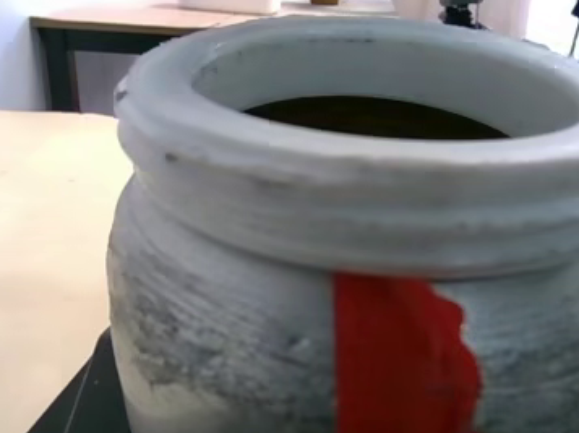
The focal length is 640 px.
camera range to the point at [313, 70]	0.07 m
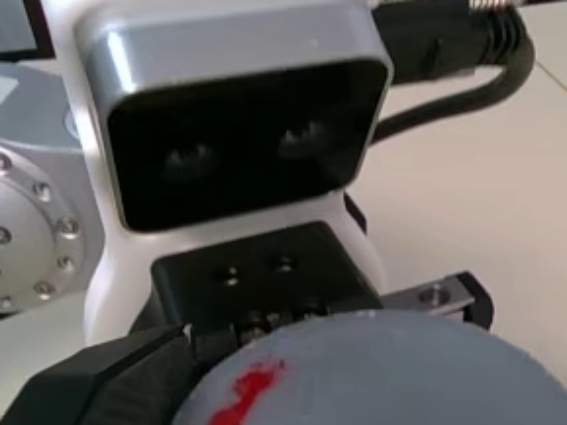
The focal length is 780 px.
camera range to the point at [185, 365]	0.10 m
